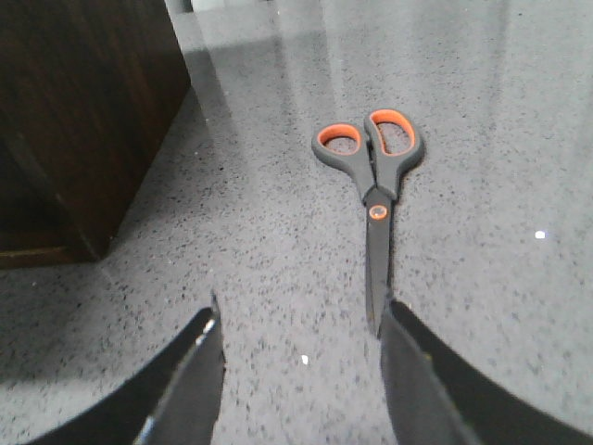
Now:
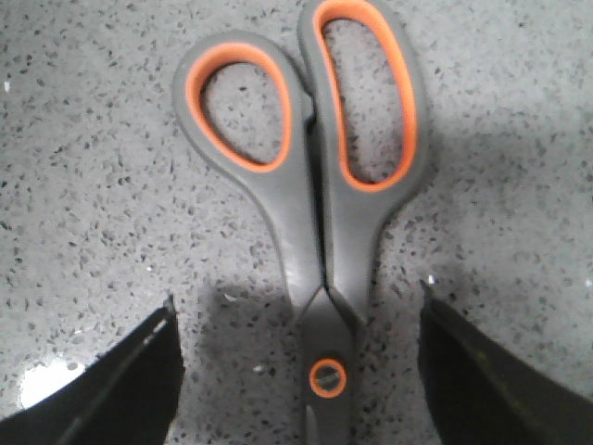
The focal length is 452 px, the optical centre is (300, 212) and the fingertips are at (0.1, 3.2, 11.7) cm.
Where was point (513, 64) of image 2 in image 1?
[461, 127]
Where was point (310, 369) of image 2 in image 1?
[369, 209]
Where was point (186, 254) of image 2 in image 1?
[313, 191]
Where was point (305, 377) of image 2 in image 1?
[367, 213]
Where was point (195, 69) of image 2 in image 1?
[321, 133]
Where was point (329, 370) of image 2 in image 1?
[378, 208]
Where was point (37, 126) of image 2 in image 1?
[254, 161]
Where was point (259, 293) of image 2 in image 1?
[346, 200]
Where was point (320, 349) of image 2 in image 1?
[373, 203]
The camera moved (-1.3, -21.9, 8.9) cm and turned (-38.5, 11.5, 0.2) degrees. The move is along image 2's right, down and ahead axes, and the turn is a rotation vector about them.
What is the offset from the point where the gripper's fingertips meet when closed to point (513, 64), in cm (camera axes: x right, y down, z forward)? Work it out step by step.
In image 1: (461, 127)
Lens distortion: small
With the camera's turn undone = (461, 127) rotated by (38.5, -11.5, -0.2) degrees = (411, -288)
Disparity in y = -288 − 64 = -352 px
Pixels from centre = -288 − 212 = -500 px
Depth = (focal length × move down − pixels from centre × move ahead) ÷ disparity = (452 × (-21.9) − (-500) × 8.9) ÷ (-352) = (-9898.8 − (-4450)) ÷ (-352) = -5448.8 ÷ (-352) = 15.5 cm
Right of the camera = (x − centre x) × depth ÷ focal length = (513 − 300) × 15.5 ÷ 452 = 7.3 cm
Down from the camera = (y − centre y) × depth ÷ focal length = (64 − 212) × 15.5 ÷ 452 = -5.1 cm
From the fingertips = (right, down, depth) − fingertips = (7.3, -5.1, 15.5) − (0.1, 3.2, 11.7) = (7.2, -8.3, 3.8) cm
Would closing now pinch that exact spot? no
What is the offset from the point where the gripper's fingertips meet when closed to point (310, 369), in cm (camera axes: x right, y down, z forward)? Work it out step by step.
In image 1: (369, 209)
Lens distortion: small
With the camera's turn undone = (369, 209) rotated by (38.5, -11.5, -0.2) degrees = (280, -151)
Disparity in y = -151 − 369 = -520 px
Pixels from centre = -151 − 212 = -363 px
Depth = (focal length × move down − pixels from centre × move ahead) ÷ disparity = (452 × (-21.9) − (-363) × 8.9) ÷ (-520) = (-9898.8 − (-3230.7)) ÷ (-520) = -6668.1 ÷ (-520) = 12.8 cm
Right of the camera = (x − centre x) × depth ÷ focal length = (310 − 300) × 12.8 ÷ 452 = 0.3 cm
Down from the camera = (y − centre y) × depth ÷ focal length = (369 − 212) × 12.8 ÷ 452 = 4.4 cm
From the fingertips = (right, down, depth) − fingertips = (0.3, 4.4, 12.8) − (0.1, 3.2, 11.7) = (0.2, 1.2, 1.1) cm
Would closing now pinch that exact spot? maybe
